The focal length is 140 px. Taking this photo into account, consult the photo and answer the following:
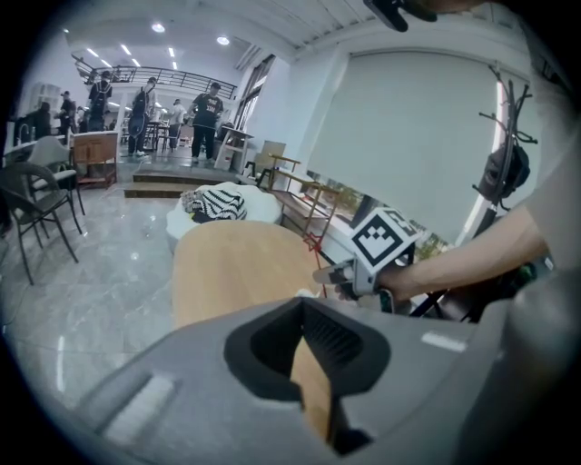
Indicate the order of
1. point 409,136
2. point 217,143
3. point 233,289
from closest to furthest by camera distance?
1. point 233,289
2. point 409,136
3. point 217,143

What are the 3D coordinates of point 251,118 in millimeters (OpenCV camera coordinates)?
(-1027, -2552, 2587)

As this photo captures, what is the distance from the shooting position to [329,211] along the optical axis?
1466 millimetres

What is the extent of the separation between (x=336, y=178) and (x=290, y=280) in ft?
4.215

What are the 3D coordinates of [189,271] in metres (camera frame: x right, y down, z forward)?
(-0.260, 0.104, 0.279)

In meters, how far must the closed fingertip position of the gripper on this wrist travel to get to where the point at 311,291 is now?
0.293

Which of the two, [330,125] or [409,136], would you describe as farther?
[330,125]

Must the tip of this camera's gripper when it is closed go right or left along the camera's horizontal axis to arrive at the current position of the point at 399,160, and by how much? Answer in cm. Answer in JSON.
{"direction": "right", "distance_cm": 84.6}

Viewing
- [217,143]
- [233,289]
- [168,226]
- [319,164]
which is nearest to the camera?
[233,289]

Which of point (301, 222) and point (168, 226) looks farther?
point (301, 222)

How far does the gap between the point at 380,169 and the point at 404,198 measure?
324mm

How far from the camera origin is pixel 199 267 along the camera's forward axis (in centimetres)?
30.2

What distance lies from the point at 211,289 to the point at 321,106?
196.2 centimetres

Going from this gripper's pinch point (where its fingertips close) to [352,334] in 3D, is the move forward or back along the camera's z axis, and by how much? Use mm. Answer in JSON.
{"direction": "back", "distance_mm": 47}

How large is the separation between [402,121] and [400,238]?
4.574ft

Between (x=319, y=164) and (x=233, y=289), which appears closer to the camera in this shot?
(x=233, y=289)

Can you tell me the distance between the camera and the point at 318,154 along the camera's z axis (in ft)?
5.033

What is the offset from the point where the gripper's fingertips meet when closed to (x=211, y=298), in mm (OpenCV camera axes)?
(-188, 97, 140)

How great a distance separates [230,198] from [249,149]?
5.450ft

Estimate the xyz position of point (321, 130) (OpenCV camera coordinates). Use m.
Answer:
(0.325, -1.211, 1.460)

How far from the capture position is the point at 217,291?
0.268 m

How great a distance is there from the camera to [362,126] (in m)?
1.086

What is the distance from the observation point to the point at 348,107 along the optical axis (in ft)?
3.812

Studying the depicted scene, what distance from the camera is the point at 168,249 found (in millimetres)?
704

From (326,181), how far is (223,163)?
6.025 feet

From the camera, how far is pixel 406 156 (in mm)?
847

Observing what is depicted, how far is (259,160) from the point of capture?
2125mm
